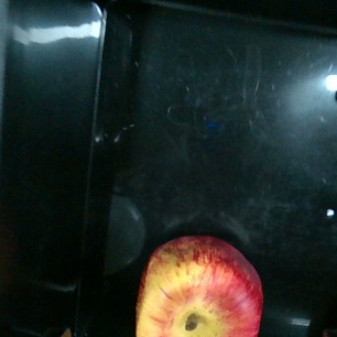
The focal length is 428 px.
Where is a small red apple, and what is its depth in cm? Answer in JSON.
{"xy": [200, 307], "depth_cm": 20.5}
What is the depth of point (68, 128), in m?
0.220
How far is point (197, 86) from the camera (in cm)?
25.0
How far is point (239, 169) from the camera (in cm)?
25.9
